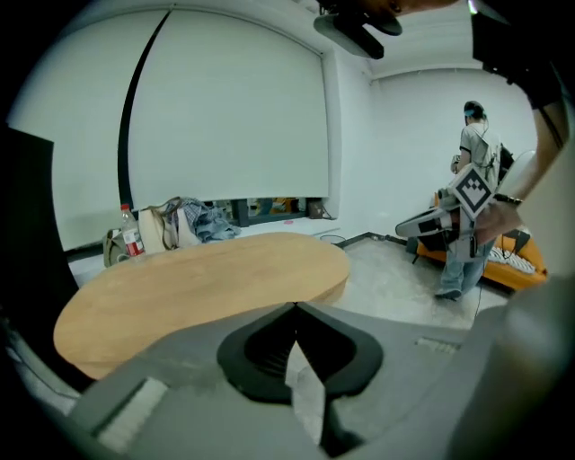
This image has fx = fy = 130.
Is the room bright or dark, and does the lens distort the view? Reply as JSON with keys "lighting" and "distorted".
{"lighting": "bright", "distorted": true}
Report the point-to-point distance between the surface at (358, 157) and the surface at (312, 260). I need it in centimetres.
153.9
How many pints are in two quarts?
There are four pints in two quarts.
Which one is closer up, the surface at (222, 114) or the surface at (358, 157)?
surface at (222, 114)
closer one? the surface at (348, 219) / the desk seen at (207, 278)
desk seen at (207, 278)
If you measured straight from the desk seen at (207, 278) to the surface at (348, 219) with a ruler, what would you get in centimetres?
151.0
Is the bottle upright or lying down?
Upright
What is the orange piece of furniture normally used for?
Sitting on
